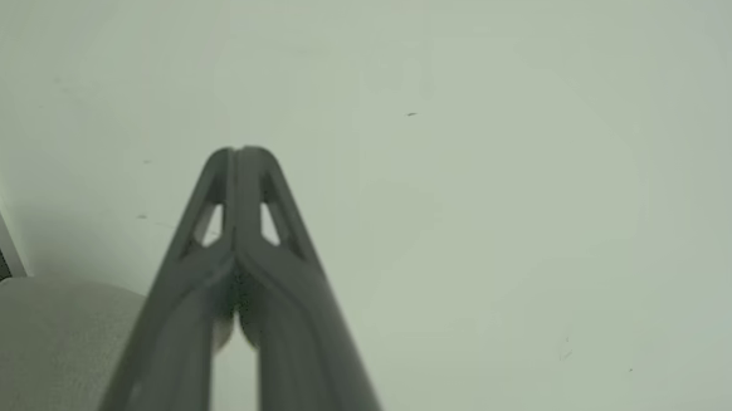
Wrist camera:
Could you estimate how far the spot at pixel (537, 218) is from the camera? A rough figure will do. 0.81 metres
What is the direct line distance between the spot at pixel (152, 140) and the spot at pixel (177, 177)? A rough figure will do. 0.06 metres
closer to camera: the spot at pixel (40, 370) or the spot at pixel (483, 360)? the spot at pixel (40, 370)
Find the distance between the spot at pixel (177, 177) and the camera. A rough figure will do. 0.72 metres
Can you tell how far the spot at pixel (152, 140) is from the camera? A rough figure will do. 0.68 metres
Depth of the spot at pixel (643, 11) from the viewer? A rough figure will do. 0.66 metres
